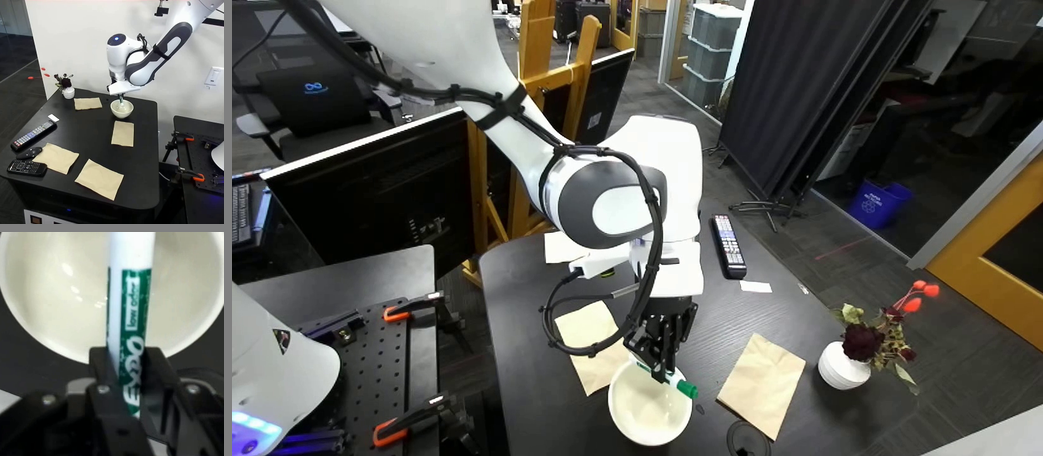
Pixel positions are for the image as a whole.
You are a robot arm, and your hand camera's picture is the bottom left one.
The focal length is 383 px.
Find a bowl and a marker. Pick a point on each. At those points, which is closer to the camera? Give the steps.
Bowl: pixel (41, 287), depth: about 24.1 cm
Marker: pixel (129, 308), depth: about 15.1 cm
Depths: 15.1 < 24.1
Closer to the camera: marker
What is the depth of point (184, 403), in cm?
11.9
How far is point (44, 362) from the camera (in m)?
0.341
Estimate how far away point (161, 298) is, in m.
0.247
